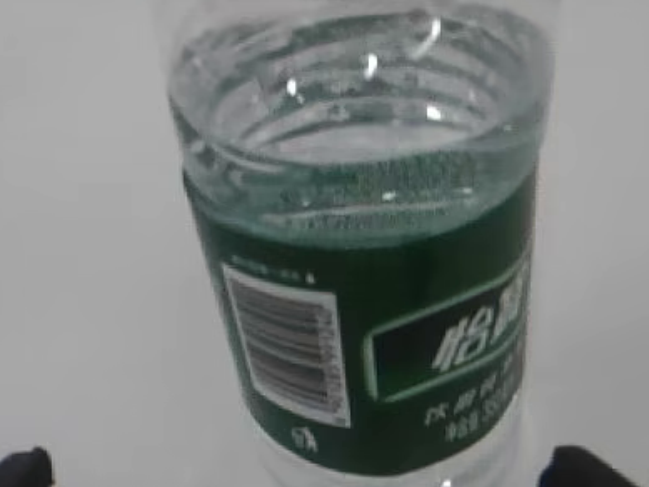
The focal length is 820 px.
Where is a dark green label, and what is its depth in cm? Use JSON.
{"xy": [379, 356], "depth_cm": 13.1}
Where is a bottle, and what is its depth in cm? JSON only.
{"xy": [397, 327], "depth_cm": 12.7}
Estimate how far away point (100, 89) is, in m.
0.345
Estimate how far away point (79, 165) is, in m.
0.300
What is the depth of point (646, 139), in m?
0.275
